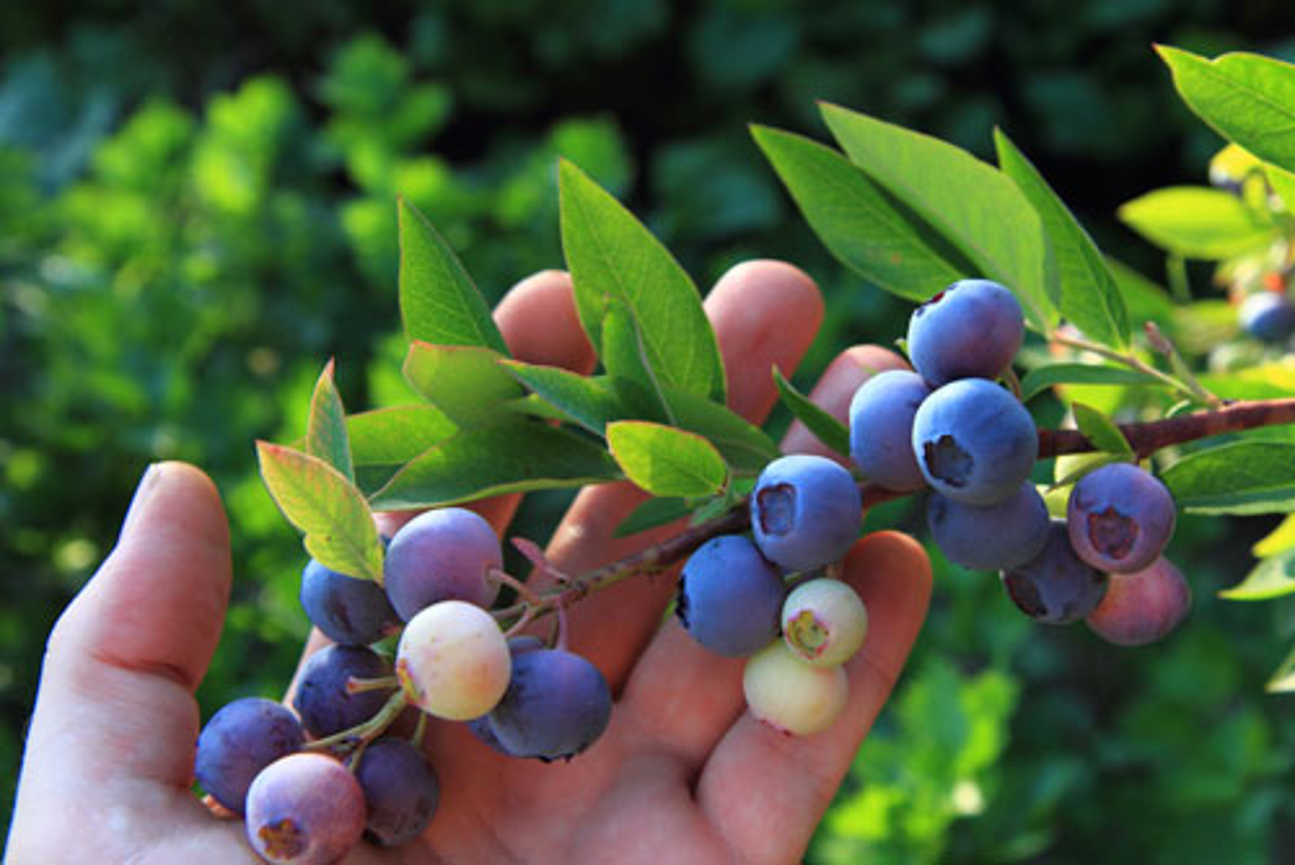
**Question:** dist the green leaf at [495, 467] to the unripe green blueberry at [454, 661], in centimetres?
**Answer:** 3.7 centimetres

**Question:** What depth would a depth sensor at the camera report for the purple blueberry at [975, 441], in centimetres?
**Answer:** 23.4 centimetres

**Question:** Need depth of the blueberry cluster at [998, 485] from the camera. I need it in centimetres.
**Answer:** 23.7 centimetres

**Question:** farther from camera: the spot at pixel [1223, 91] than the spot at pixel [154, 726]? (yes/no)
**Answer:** no

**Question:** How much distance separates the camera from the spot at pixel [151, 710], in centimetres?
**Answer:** 29.7 centimetres

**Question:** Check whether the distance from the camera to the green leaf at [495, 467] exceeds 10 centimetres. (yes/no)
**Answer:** yes

